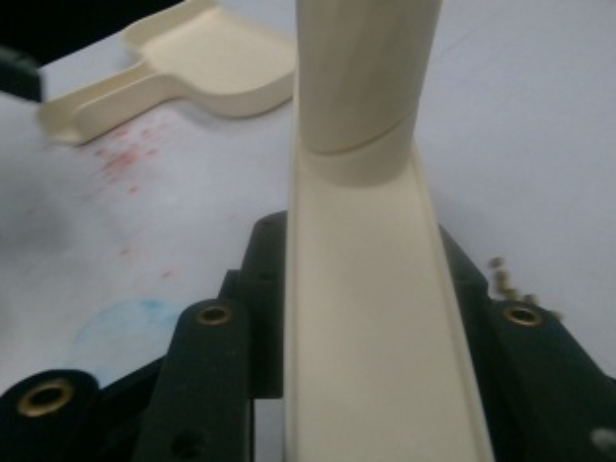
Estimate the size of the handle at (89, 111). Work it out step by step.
Real size ≈ 8.7 cm
Edges: (45, 131), (170, 77)
Size in pixels = sqrt((170 - 45)^2 + (131 - 77)^2) = 136 px
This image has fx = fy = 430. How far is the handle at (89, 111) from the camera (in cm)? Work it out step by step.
Distance from the camera = focal length * real size / size in pixels = 430 * 8.7 / 136 = 27.5 cm
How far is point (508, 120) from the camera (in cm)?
23.1
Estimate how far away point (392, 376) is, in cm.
6.8
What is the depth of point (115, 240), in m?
0.210
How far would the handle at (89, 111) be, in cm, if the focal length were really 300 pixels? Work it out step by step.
Distance from the camera = focal length * real size / size in pixels = 300 * 8.7 / 136 = 19.2 cm
